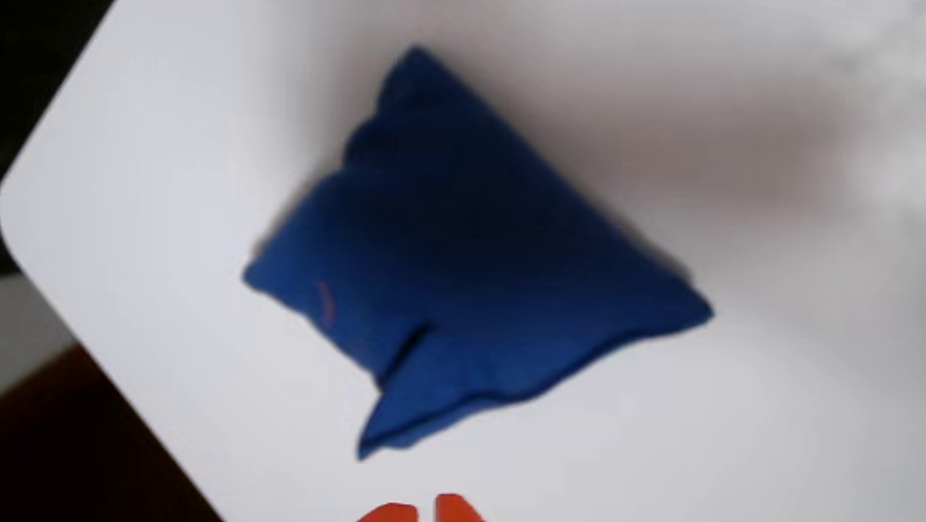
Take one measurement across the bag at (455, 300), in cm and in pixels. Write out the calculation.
Real size ≈ 8.7 cm
Opposite edges: (379, 388), (563, 179)
Size in pixels = sqrt((563 - 379)^2 + (388 - 179)^2) = 278 px
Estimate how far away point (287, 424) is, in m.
0.255
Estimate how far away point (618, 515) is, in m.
0.208
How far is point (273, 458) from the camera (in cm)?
26.6
